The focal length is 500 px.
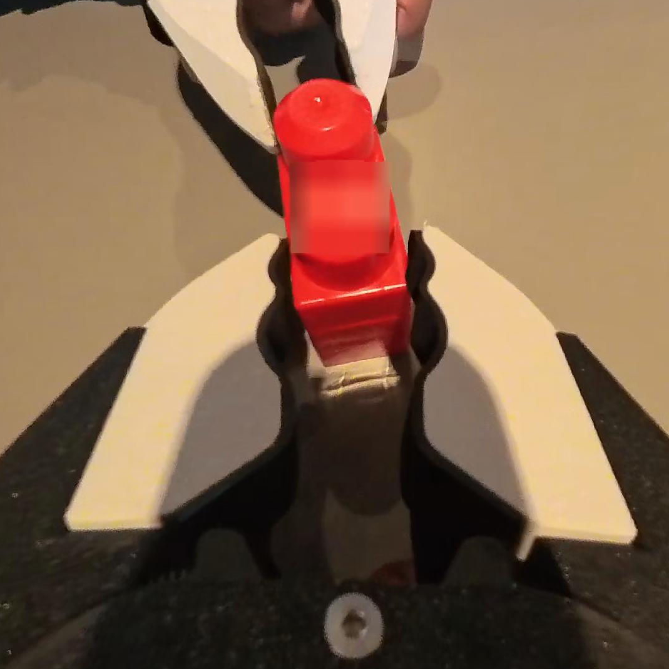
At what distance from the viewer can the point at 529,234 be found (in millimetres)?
191

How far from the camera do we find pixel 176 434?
76 mm

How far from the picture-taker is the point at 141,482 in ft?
0.231

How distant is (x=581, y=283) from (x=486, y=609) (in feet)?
0.507

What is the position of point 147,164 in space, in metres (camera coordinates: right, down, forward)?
(-0.085, -0.079, 0.224)

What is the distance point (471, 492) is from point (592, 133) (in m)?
0.193

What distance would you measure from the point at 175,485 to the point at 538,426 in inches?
2.09

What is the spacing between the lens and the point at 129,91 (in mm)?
241

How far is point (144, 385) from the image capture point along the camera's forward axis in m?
0.084

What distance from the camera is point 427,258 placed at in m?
0.116

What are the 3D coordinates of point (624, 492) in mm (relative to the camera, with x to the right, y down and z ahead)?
(39, 21, 70)

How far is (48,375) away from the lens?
196 millimetres

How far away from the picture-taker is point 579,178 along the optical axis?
196 mm

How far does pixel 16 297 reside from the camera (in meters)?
0.209

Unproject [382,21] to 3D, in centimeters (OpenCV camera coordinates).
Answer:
(1.4, -9.1, 13.5)
